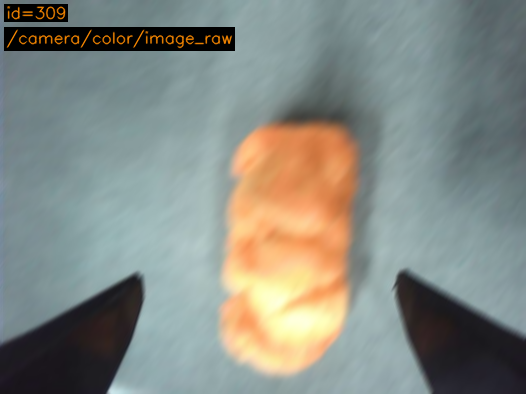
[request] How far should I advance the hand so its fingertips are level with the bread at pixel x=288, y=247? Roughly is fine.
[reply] About 41 millimeters.
